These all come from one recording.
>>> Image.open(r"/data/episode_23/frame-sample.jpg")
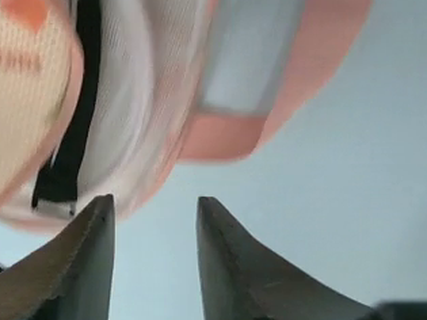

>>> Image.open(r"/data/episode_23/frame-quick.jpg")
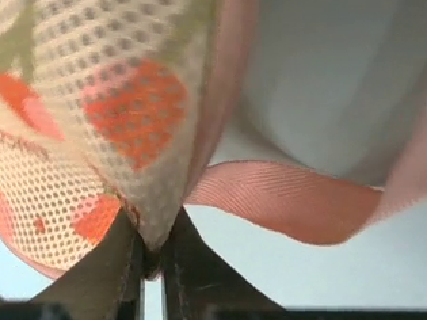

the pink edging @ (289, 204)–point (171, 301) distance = 9 centimeters.
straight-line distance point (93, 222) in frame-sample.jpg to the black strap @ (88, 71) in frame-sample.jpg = 9 centimeters.
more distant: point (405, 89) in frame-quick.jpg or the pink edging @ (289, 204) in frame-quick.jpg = The pink edging @ (289, 204) in frame-quick.jpg.
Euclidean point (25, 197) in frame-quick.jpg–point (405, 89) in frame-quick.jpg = 12 centimeters.
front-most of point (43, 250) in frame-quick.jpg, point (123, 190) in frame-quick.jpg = Point (123, 190) in frame-quick.jpg.
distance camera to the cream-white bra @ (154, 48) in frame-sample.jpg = 18 centimeters.
